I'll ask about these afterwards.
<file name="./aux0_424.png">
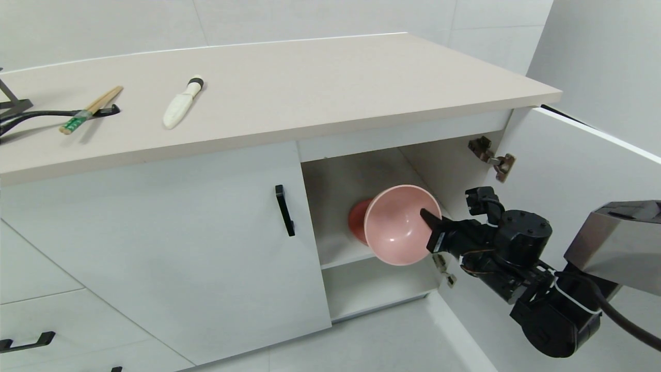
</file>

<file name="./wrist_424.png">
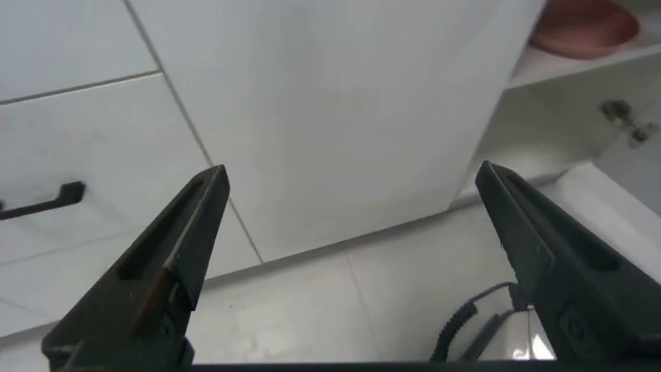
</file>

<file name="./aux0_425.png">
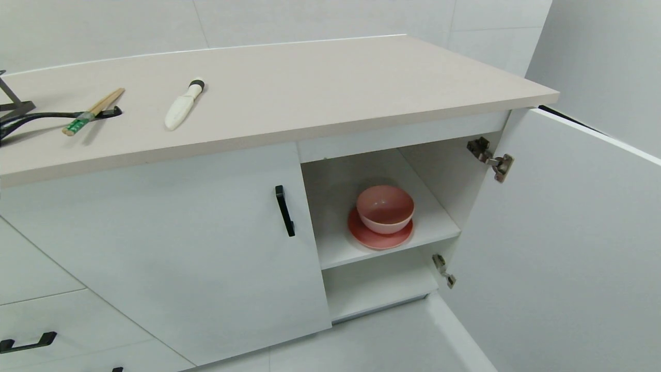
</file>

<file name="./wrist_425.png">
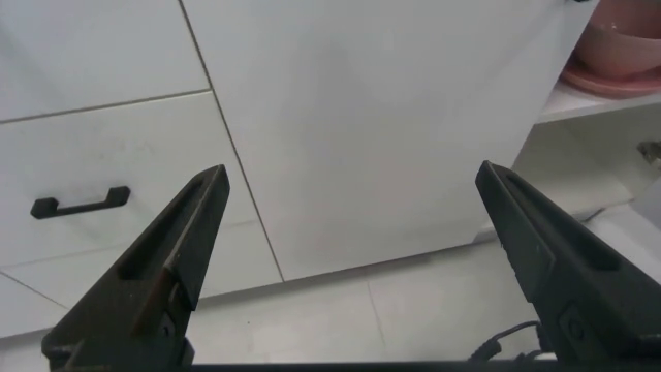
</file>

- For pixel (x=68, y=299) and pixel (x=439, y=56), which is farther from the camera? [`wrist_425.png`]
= pixel (x=68, y=299)
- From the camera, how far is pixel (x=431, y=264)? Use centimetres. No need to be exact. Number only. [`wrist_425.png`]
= 77
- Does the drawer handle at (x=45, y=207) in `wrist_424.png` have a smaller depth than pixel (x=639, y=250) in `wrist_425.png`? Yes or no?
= yes
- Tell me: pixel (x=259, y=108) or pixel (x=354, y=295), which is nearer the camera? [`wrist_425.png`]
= pixel (x=259, y=108)
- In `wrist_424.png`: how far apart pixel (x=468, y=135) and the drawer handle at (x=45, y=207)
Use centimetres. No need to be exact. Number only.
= 53
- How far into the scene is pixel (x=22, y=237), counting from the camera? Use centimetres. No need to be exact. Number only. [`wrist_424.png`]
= 40
